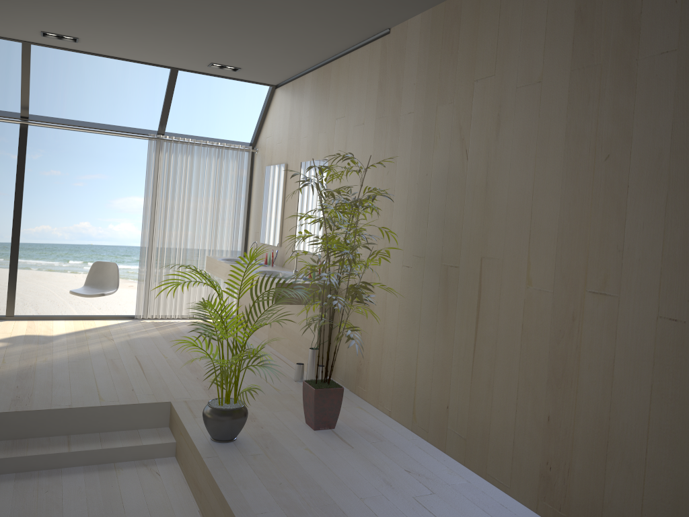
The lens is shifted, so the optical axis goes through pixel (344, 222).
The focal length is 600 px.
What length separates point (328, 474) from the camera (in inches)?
121

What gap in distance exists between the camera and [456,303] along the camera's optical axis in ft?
11.4

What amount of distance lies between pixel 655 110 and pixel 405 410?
241 cm

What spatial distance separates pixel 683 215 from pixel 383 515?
1.80 m

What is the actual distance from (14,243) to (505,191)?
5.28 meters

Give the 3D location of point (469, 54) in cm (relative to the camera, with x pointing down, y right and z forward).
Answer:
(-99, 74, 353)

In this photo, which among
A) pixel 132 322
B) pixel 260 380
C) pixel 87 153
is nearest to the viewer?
pixel 260 380

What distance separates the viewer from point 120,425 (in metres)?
3.88

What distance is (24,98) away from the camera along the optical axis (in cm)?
604

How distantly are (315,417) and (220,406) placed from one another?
628mm

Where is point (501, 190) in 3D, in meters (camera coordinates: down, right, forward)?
(-0.17, 0.84, 3.20)

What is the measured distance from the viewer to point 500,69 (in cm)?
327

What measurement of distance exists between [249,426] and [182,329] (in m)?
2.98

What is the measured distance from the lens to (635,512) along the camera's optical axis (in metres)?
2.36

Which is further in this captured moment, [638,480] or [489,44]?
[489,44]

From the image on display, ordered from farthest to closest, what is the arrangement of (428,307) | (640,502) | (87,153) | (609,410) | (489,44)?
(87,153) → (428,307) → (489,44) → (609,410) → (640,502)

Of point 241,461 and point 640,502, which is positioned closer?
point 640,502

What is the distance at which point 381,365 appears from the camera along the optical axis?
166 inches

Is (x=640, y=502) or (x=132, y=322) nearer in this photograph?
(x=640, y=502)

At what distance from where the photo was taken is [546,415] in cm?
281

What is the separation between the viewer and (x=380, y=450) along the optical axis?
11.3 ft

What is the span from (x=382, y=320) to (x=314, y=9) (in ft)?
7.31

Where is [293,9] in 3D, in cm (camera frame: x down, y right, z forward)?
(-149, -36, 418)
